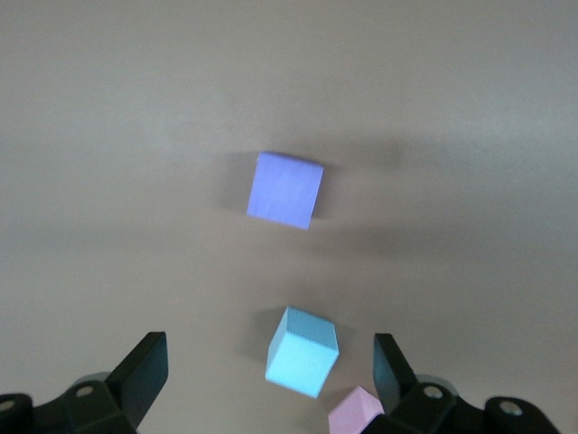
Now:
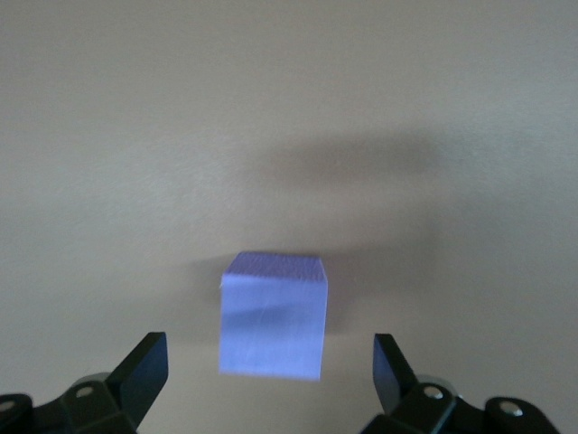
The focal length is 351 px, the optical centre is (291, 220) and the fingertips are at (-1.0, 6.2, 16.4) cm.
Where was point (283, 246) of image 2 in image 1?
[296, 151]
